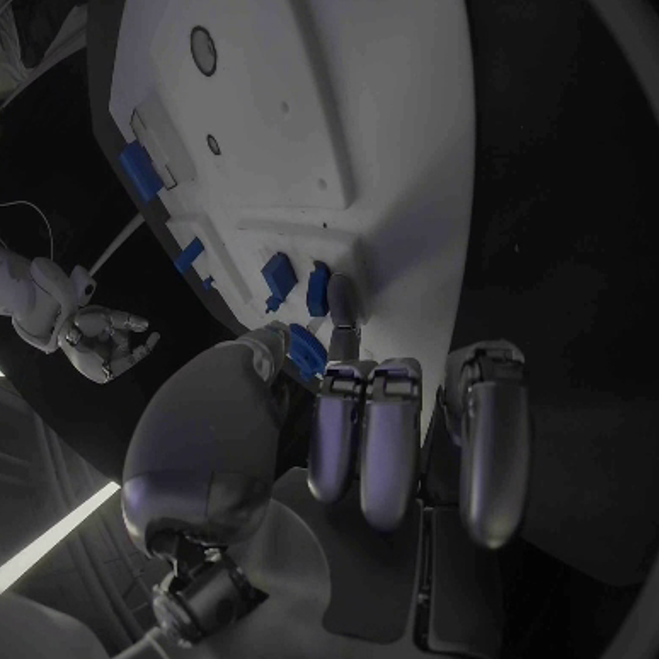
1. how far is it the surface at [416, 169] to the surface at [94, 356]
around 18.1 inches
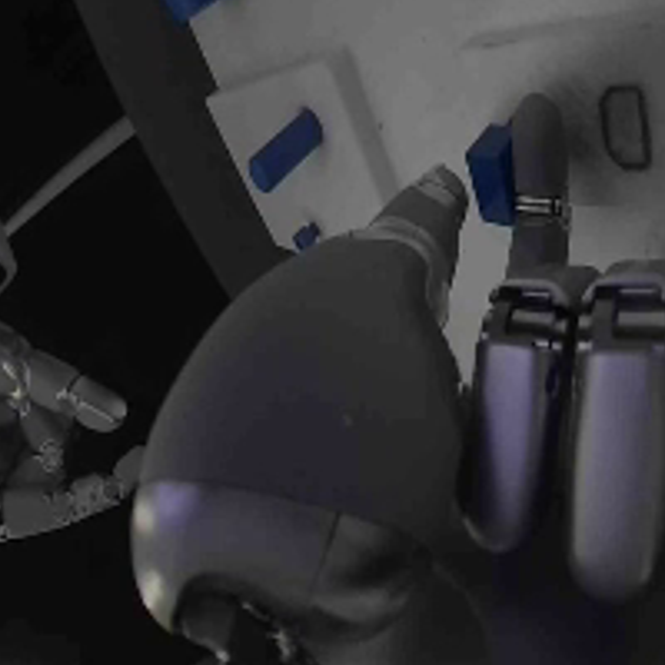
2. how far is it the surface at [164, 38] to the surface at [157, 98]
around 3.9 inches
